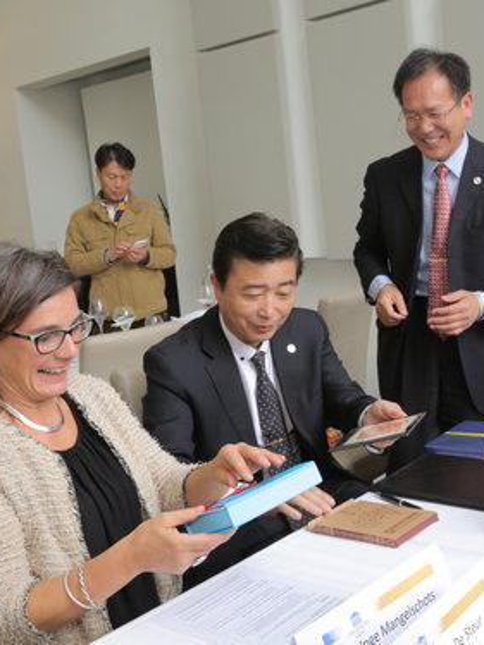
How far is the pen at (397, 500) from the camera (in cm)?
157.9
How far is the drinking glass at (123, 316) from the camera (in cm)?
428.5
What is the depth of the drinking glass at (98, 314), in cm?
419.9
